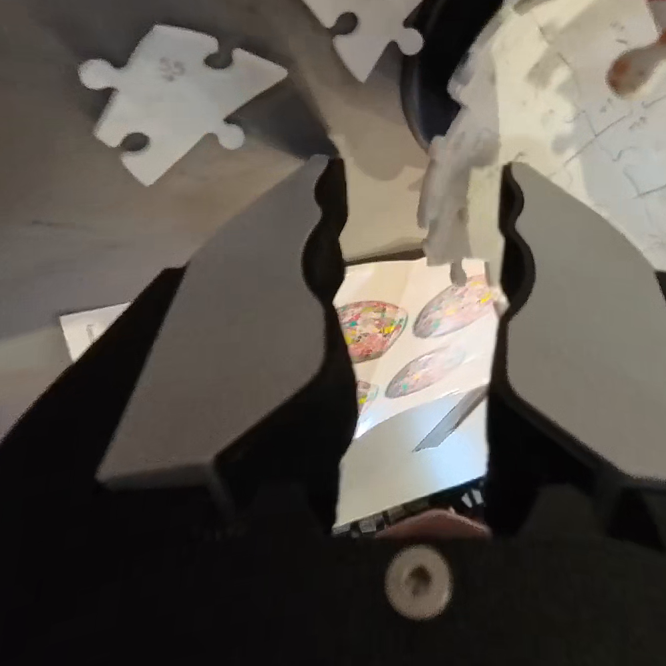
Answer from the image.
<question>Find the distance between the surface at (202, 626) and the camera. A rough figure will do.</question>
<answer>2 in</answer>
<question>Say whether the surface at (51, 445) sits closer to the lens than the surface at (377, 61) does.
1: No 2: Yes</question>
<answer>2</answer>
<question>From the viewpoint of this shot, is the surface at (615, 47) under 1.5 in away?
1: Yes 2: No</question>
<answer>2</answer>
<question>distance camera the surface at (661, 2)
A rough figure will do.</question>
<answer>2 in</answer>
